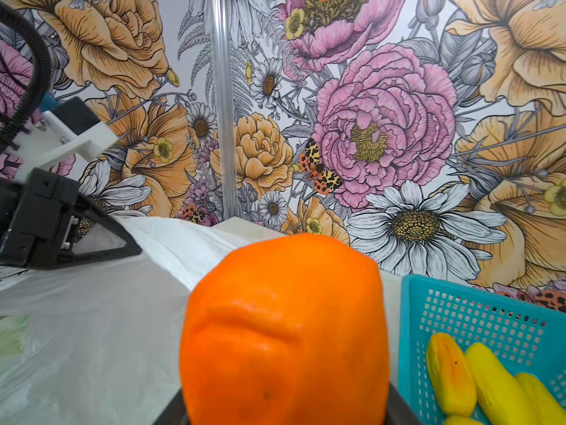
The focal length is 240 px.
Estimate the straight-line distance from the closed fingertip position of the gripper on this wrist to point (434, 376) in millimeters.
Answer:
378

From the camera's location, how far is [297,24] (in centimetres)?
62.2

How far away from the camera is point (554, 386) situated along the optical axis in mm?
343

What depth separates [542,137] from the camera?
0.42 m

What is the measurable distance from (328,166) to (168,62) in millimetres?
492

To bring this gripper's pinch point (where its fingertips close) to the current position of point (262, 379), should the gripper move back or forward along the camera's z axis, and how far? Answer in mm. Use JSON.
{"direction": "back", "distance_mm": 37}

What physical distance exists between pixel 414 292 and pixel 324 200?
1.129 feet

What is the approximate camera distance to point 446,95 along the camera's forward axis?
0.48 metres

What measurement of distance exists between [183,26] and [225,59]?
0.440 ft

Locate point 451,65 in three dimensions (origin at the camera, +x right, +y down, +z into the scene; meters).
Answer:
(0.330, -0.265, 0.467)

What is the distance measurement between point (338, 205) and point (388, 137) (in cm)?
21.0

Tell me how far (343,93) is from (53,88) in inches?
24.08

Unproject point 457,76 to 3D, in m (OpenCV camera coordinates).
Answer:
(0.341, -0.246, 0.466)

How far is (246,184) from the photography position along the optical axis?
34.22 inches

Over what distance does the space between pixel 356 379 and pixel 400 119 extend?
1.933 feet

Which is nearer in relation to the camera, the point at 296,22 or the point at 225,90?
the point at 296,22

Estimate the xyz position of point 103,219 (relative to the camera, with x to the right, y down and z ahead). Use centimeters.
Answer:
(-17.3, 0.7, 23.2)

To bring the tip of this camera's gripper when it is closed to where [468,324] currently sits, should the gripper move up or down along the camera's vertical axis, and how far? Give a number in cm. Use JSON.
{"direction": "down", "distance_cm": 13.0}

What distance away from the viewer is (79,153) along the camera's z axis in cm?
23.3

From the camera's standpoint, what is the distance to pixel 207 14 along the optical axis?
694 mm

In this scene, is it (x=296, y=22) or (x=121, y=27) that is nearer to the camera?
(x=121, y=27)

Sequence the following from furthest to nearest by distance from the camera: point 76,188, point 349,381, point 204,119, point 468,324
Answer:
point 204,119, point 468,324, point 76,188, point 349,381

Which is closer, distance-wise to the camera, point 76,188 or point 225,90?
point 76,188

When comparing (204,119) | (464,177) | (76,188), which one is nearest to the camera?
(76,188)

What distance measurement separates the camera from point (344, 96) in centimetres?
59.9

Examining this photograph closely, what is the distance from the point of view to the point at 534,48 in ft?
1.32

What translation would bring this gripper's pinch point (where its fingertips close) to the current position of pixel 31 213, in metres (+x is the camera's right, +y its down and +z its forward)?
(-0.194, -0.054, 0.092)
